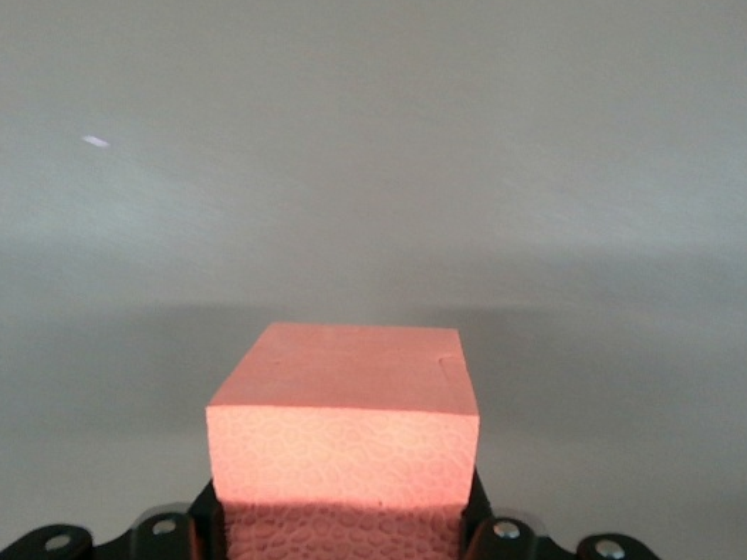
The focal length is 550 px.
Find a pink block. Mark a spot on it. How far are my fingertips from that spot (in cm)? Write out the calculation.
Where the fingertips would meet: pixel (350, 494), depth ≈ 16.4 cm
Pink block: pixel (344, 428), depth ≈ 11.9 cm
Forward = object depth − fingertip depth = 11.9 − 16.4 = -4.5 cm
Right of the fingertips ≈ 0.2 cm
Down from the fingertips ≈ -3.1 cm
Straight-line distance = √(forward² + right² + down²) = √((-4.5)² + 0.2² + (-3.1)²) = 5.5 cm
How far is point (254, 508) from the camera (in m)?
0.125
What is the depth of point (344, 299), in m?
0.317
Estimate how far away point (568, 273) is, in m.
0.323
